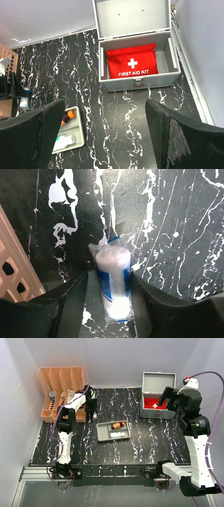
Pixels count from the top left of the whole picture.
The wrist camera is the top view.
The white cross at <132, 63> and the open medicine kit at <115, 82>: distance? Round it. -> 0.12 m
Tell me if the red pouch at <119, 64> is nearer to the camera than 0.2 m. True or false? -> false
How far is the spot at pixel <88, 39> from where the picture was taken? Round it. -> 0.66 m
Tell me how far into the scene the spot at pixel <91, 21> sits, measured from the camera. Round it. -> 0.67 m
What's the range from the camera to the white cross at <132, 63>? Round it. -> 0.52 m
